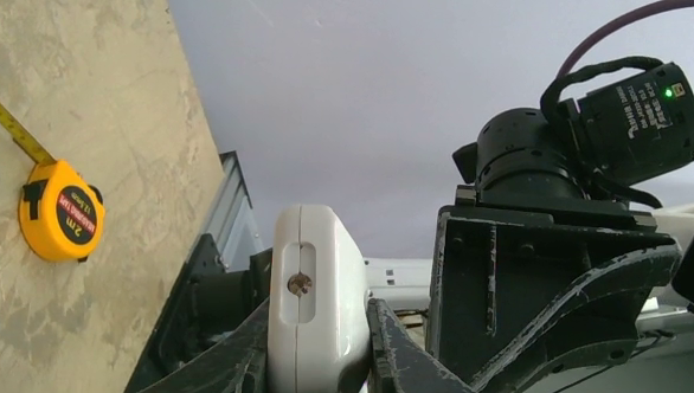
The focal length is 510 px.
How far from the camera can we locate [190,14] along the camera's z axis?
67.9 centimetres

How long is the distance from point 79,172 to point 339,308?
349mm

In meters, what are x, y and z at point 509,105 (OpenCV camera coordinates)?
(0.238, -0.132, 0.744)

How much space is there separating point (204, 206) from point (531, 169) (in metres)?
0.450

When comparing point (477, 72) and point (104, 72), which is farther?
point (477, 72)

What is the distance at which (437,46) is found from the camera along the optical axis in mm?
701

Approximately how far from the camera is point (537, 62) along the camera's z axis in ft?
2.339

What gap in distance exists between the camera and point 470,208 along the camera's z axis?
229 millimetres

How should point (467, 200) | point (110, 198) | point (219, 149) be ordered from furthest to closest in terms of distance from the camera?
point (219, 149) → point (110, 198) → point (467, 200)

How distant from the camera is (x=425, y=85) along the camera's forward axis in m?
0.726

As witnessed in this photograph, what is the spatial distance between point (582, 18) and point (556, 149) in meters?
0.497

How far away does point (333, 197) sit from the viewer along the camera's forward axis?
0.812m

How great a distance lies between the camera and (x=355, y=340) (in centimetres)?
10.4

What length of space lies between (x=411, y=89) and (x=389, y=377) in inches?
26.52

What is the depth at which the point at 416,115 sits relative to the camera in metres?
0.748

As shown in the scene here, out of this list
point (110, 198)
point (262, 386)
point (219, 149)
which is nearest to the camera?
point (262, 386)

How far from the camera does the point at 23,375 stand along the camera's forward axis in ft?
0.958

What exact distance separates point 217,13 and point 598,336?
2.014ft

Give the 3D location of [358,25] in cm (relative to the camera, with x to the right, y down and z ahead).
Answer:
(1.5, -22.7, 68.7)

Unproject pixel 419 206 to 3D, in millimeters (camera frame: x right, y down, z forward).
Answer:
(118, 17, 820)

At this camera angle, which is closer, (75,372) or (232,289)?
(75,372)

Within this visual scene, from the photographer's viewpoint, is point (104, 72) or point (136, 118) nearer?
point (104, 72)

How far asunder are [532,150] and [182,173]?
417 mm
